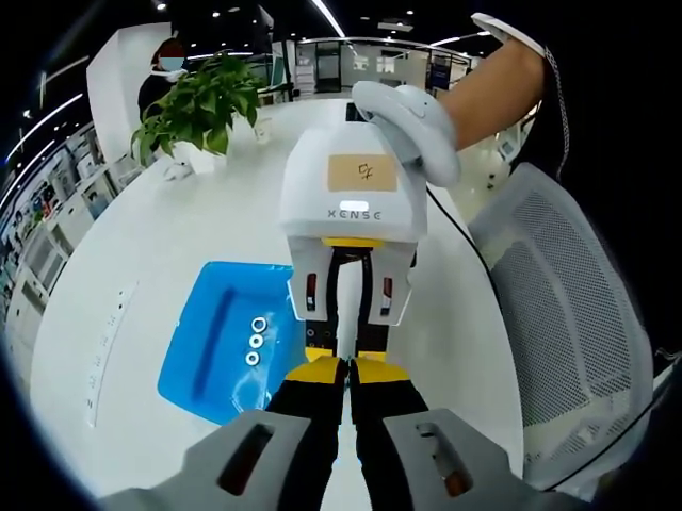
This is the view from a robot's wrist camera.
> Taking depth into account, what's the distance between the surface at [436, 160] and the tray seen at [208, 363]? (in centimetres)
about 27.4 cm
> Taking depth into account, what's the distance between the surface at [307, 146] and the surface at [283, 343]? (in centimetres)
about 17.2 cm
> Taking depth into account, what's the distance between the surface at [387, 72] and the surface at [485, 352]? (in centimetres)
about 599.2 cm
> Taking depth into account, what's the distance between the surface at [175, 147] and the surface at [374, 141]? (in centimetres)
about 64.4 cm
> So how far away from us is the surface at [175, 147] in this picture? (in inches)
about 16.9 in
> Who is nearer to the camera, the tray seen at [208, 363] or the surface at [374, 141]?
the surface at [374, 141]
